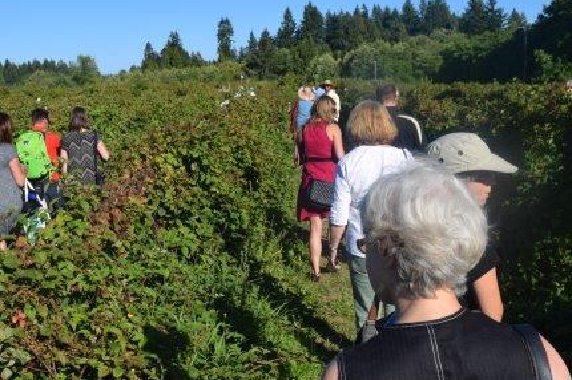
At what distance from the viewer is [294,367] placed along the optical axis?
4.92 meters

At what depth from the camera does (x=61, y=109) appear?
1417 centimetres

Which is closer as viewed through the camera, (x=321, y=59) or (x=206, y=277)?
(x=206, y=277)

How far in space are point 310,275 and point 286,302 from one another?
3.69ft

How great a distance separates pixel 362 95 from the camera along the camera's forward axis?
3164 centimetres

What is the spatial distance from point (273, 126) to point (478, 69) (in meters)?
47.7

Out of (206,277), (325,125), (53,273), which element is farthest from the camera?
(325,125)

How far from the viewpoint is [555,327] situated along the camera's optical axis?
4.94 meters

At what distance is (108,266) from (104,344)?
64 cm

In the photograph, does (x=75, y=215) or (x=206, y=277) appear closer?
(x=75, y=215)

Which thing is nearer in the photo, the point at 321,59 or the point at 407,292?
the point at 407,292

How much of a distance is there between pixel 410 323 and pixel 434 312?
6 cm

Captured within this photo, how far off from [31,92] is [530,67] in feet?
123

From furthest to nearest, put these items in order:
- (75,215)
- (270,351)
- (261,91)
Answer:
1. (261,91)
2. (270,351)
3. (75,215)

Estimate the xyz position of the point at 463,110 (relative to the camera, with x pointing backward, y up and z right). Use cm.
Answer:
(-1165, 125, 281)

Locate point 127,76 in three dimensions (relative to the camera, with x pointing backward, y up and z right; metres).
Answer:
(-59.25, 9.34, -13.06)

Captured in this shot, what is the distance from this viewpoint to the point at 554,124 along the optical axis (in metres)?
7.31

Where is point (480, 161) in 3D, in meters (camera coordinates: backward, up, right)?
(-3.39, 0.13, 0.90)

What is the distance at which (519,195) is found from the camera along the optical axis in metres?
7.35

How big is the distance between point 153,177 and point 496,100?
675 cm

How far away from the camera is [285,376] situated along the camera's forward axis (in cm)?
479

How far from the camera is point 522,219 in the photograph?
7039 mm

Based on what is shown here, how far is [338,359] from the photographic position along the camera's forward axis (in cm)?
166
